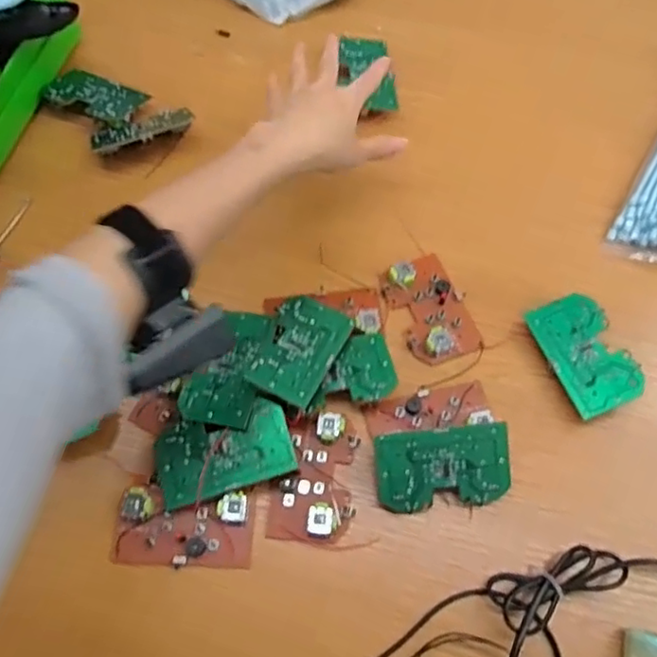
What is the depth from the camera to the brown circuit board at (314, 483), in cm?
43.3
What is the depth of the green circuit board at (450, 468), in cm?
42.6
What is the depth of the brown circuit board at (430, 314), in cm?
49.2
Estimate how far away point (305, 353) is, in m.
0.447
